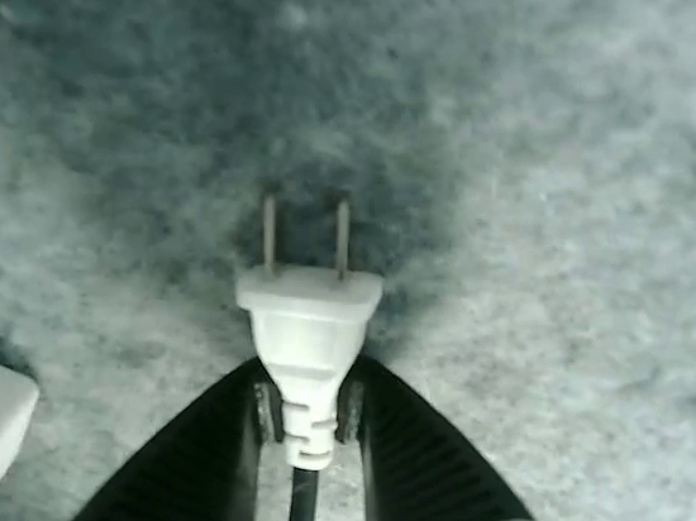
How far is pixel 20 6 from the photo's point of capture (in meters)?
0.084

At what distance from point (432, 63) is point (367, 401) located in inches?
2.33

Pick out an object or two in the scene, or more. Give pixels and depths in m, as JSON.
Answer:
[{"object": "two-prong plug", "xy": [308, 302], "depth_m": 0.092}]

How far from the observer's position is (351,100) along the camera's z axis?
0.272 ft

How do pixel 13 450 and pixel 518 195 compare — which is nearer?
pixel 518 195

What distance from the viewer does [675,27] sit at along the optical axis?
73 mm

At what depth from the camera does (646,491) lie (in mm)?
120

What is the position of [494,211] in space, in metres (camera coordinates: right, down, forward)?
(0.023, -0.008, 0.089)

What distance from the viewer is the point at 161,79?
0.087 metres

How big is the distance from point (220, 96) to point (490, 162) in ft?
0.137

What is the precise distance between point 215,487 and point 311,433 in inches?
1.03

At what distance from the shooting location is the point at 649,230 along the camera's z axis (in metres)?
0.089

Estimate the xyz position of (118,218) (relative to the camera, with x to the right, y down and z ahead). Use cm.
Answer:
(-3.9, -0.7, 9.9)

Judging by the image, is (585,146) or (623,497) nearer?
(585,146)

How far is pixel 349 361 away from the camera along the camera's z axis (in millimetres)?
101

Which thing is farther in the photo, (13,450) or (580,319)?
(13,450)

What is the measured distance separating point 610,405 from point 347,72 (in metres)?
0.079

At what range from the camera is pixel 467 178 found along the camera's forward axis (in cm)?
8.7
